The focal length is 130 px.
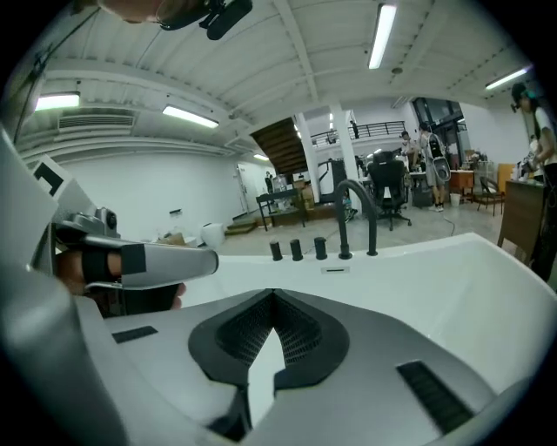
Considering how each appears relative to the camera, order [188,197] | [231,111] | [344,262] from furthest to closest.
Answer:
[188,197], [231,111], [344,262]

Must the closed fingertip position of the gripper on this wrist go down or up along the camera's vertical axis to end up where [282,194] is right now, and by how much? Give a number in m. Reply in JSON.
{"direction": "up", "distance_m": 0.610}

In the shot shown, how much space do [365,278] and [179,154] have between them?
3794 millimetres

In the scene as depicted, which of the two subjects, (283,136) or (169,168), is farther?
(283,136)

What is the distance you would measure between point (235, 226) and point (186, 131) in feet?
8.589

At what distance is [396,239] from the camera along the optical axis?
4.232 feet

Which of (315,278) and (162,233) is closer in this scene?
(315,278)

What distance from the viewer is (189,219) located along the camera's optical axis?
267.8cm

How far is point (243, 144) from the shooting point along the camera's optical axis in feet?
11.951

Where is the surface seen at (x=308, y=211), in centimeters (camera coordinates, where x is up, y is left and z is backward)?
(25.9, -71.2, -293.9)

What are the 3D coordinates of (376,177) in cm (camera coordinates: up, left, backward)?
(63.6, -139.1, -153.8)

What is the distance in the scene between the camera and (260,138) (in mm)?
3341

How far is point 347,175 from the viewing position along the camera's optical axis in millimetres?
2423

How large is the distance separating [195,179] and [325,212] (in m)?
3.203

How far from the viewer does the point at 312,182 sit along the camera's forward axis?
3.020 metres

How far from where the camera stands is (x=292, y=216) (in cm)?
303.9

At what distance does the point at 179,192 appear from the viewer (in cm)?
250.5

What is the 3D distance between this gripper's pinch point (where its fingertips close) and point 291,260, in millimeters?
439

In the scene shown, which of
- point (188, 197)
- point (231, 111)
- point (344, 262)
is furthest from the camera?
point (188, 197)

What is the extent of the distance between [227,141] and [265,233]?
9.161 ft

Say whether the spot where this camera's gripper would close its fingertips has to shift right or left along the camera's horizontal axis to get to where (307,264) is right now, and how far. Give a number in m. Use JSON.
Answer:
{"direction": "right", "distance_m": 0.125}

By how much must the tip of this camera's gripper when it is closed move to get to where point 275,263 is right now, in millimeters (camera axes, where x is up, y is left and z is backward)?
(-120, 0, -434)

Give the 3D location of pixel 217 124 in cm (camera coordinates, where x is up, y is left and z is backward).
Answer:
(185.8, 113.2, -201.6)

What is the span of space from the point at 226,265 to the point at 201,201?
2.984 metres

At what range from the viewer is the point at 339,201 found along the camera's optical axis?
388 mm

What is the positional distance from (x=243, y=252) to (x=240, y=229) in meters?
1.249

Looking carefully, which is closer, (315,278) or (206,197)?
(315,278)
